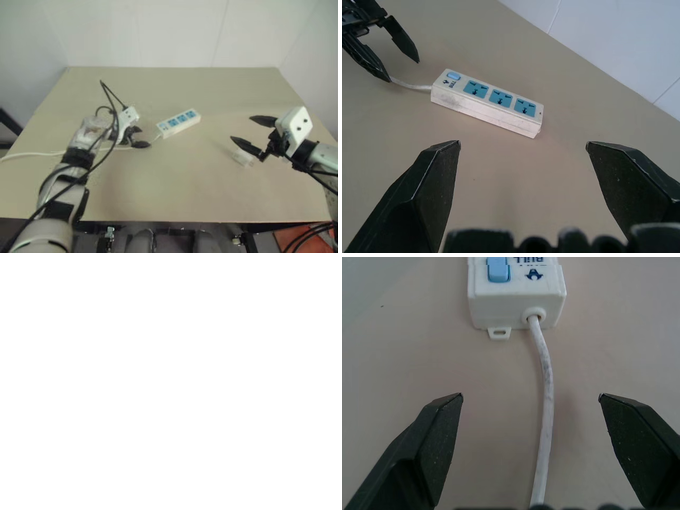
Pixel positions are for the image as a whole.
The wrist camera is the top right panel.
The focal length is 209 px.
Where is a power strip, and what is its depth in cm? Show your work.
Location: (487, 103)
Edge pixels: (433, 82), (542, 122)
Apparent size = √((542 − 433)² + (122 − 82)²) = 116 px
Physical size ≈ 17.5 cm
Depth = focal length × physical size ÷ apparent size = 209 × 17.5 ÷ 116 = 31.5 cm
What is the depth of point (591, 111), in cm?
47.3
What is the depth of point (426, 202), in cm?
6.4
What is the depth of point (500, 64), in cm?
47.0
